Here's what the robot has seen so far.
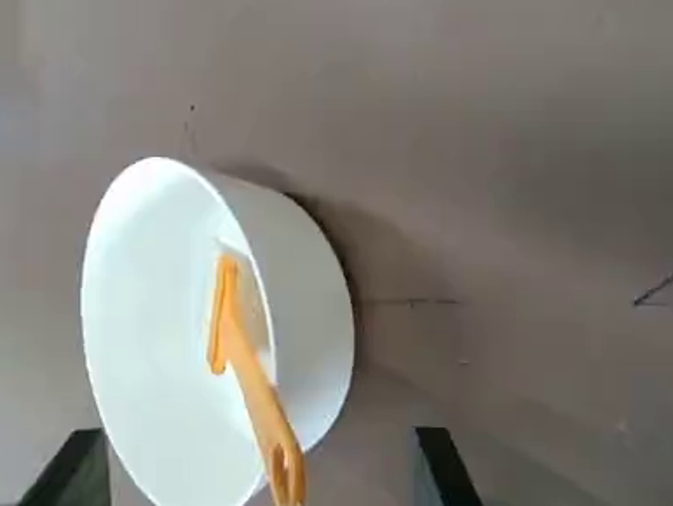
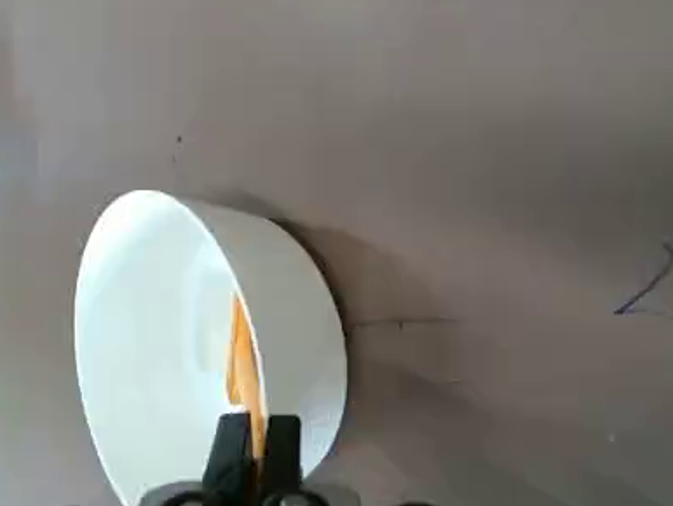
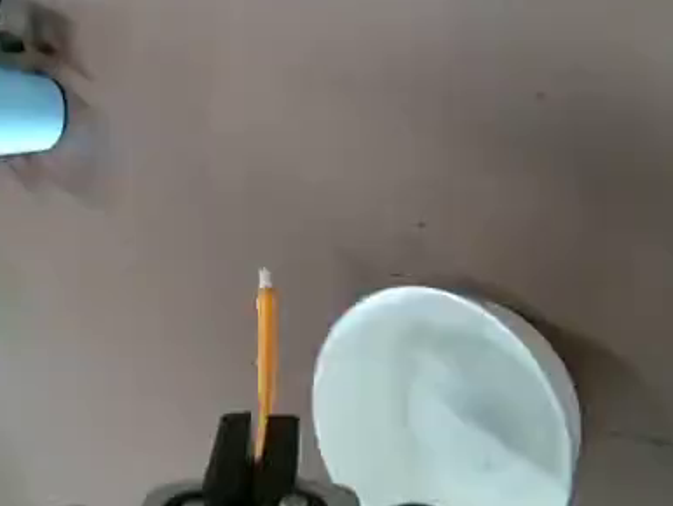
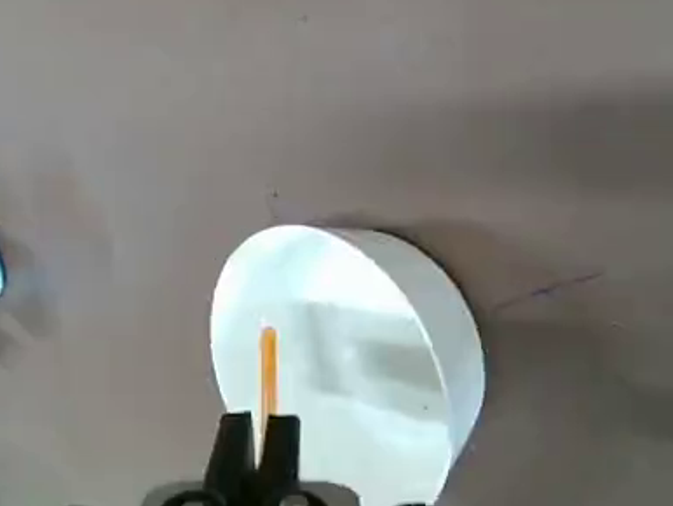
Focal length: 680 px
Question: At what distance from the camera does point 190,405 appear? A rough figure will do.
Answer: It's roughly 40 centimeters from the lens.

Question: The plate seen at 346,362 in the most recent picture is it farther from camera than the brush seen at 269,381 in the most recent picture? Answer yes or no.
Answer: Yes.

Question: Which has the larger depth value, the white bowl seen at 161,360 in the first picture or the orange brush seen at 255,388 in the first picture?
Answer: Farther: the white bowl

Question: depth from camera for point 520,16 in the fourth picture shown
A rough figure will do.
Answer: 22 centimeters.

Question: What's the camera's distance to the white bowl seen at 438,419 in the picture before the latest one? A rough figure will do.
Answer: About 33 centimeters.

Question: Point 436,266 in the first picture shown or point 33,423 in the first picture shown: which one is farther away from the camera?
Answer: I'd go with point 33,423 in the first picture shown.

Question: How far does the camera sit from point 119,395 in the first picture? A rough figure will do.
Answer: It's roughly 27 centimeters from the lens.

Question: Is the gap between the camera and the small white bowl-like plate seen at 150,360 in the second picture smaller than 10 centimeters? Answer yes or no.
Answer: No.

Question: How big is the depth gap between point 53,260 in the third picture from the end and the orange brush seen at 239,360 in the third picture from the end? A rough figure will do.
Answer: The gap is 17 centimeters.

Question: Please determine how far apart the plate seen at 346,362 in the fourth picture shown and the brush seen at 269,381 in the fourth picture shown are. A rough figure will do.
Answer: Best guess: 10 centimeters.

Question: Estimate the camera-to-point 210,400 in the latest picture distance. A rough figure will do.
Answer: Roughly 38 centimeters.

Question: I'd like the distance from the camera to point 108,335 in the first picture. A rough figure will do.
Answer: 27 centimeters, roughly.

